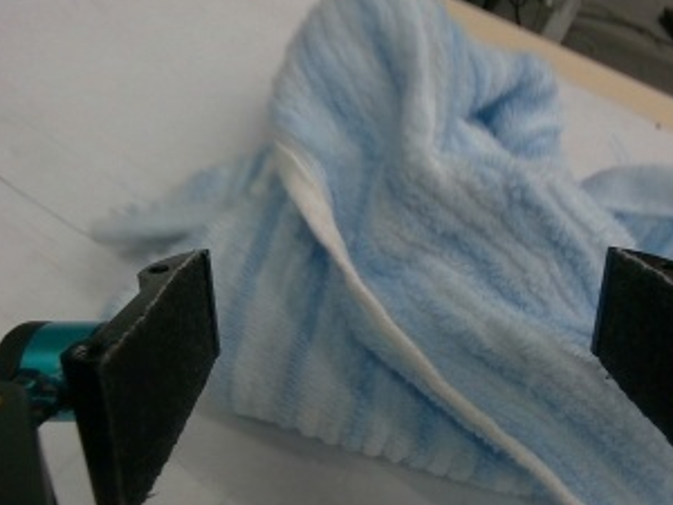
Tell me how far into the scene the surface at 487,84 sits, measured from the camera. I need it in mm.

148 mm.

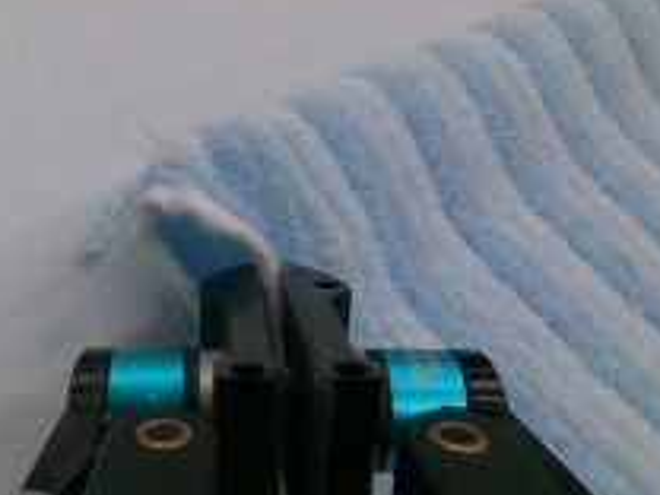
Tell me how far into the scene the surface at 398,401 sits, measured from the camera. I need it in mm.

80 mm.

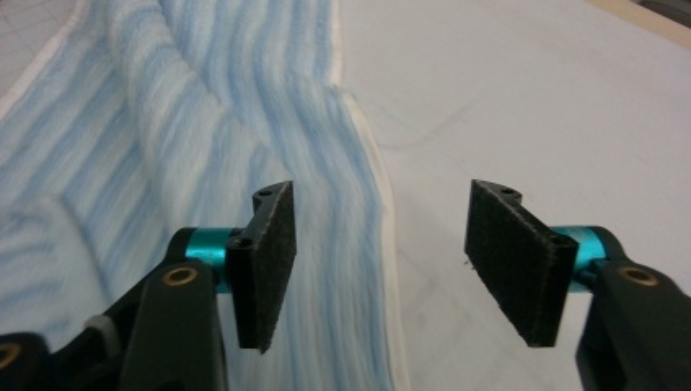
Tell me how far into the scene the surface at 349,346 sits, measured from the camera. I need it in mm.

140 mm.

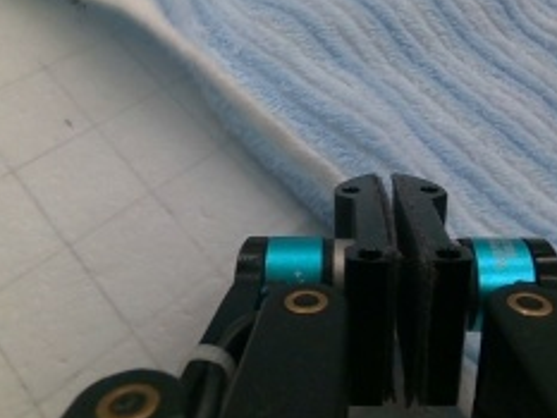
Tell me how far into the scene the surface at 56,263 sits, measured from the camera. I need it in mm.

110 mm.

